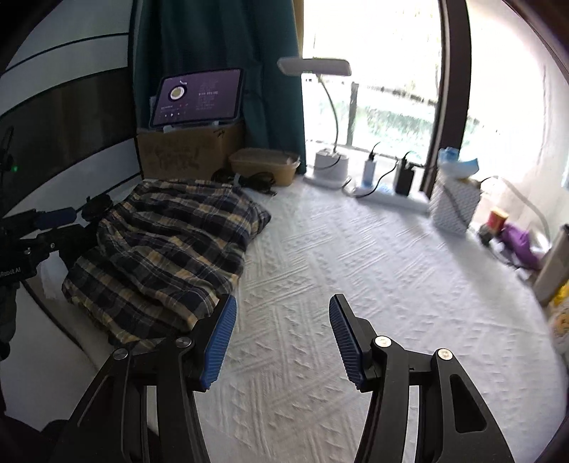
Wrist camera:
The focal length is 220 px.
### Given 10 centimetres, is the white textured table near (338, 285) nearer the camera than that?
Nope.

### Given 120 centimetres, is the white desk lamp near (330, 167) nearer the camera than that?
Yep.

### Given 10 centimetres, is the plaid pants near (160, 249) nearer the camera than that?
Nope.

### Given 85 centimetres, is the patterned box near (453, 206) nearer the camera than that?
Yep.

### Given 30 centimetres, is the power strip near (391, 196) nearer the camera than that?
Nope.

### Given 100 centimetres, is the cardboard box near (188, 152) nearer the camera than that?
Yep.

